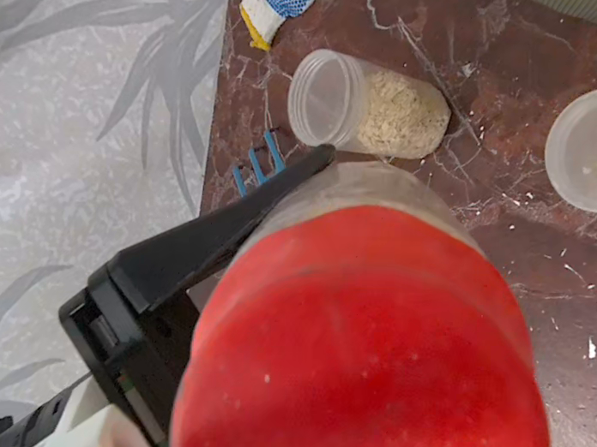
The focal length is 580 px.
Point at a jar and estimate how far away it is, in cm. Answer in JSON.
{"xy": [359, 106], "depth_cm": 40.2}
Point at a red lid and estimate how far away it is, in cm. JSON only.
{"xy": [359, 413], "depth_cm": 9.1}
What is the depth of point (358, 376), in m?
0.090
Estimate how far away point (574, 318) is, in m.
0.400
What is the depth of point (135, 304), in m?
0.187
